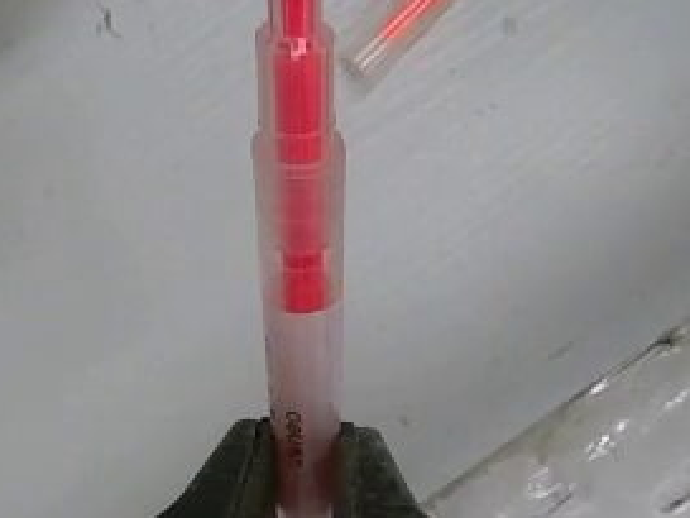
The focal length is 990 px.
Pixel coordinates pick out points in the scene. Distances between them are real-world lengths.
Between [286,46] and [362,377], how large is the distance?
0.227m

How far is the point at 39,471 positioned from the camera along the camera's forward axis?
0.305 meters

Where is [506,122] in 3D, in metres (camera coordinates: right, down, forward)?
(0.050, -0.042, 0.311)

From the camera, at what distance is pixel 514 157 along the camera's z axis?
1.028 feet

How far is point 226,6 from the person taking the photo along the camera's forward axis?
292 millimetres

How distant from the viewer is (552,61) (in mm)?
311

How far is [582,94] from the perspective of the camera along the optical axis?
31.4 cm

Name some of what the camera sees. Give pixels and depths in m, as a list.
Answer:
- red pen (294,170): 0.106 m

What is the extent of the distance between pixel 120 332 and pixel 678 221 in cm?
18.3

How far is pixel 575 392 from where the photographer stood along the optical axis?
1.083 feet

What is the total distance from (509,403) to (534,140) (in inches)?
3.39

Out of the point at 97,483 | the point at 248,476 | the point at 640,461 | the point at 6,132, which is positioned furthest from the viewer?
the point at 640,461

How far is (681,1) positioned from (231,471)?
0.253m

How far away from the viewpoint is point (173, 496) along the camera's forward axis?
313 mm

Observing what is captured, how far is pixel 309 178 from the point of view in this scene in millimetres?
107

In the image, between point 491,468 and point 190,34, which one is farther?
point 491,468

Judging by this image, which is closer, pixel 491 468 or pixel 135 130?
pixel 135 130

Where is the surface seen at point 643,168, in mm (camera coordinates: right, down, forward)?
(96, -29, 321)
